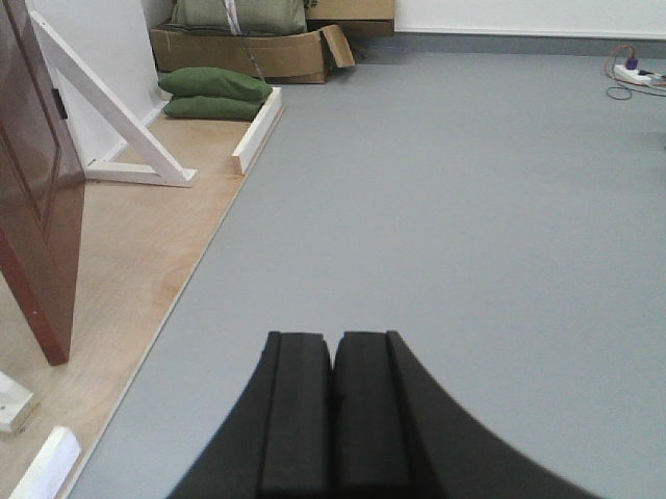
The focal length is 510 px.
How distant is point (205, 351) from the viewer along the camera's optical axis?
126.6 centimetres

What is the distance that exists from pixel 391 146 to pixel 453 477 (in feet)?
6.820

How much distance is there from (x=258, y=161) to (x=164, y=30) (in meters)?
1.087

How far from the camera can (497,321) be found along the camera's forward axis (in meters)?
1.335

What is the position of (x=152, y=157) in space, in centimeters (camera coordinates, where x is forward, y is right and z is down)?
(181.0, -62.6, -26.5)

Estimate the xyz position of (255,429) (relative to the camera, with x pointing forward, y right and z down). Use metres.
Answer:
(0.103, -0.015, 0.039)

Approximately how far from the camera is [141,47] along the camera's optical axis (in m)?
2.206

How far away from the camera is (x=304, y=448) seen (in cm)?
9.8

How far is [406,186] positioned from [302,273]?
0.587 metres

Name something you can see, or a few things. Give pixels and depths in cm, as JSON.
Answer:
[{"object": "door", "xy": [32, 187], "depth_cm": 124.8}]

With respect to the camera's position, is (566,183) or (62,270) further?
(566,183)

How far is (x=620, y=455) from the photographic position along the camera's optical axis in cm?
103.6

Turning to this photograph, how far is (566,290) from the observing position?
1.421 meters

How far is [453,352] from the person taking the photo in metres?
1.253

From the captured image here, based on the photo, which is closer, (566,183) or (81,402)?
(81,402)

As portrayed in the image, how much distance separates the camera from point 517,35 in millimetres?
2927

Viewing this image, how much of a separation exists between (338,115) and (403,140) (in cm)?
37.0

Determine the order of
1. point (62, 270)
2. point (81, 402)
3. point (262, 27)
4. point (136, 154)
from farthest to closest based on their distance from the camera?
point (262, 27)
point (136, 154)
point (62, 270)
point (81, 402)
